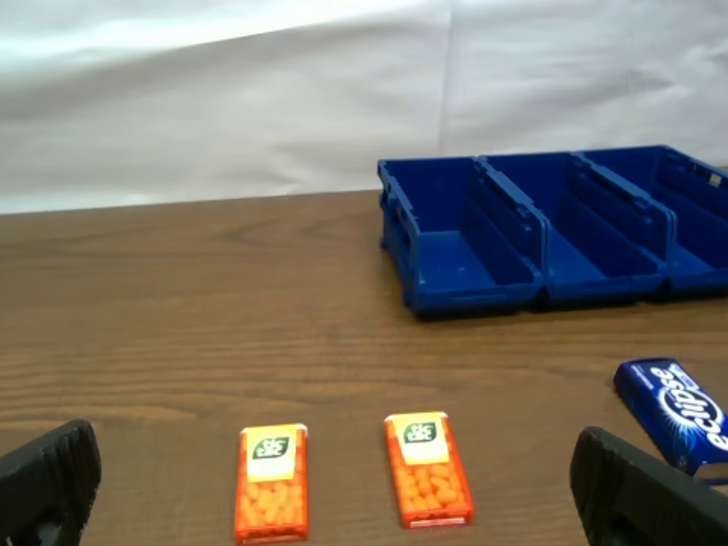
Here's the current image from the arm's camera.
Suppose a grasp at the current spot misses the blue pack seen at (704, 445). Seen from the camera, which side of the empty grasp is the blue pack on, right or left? Right.
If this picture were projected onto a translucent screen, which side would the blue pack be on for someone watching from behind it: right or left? Left.
